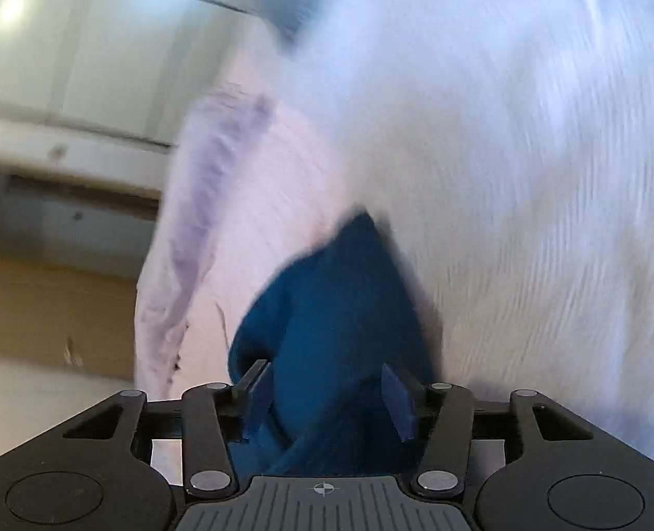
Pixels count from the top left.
| estimated depth of the spot at pixel (591, 384) (cm) | 13.8 |
| camera-to-spot at pixel (458, 235) distance (cm) | 22.9 |
| true distance the spot at pixel (519, 163) to the spot at pixel (591, 384) (cm) | 12.4 |
| sensor-to-spot at pixel (131, 342) distance (cm) | 203.1 |
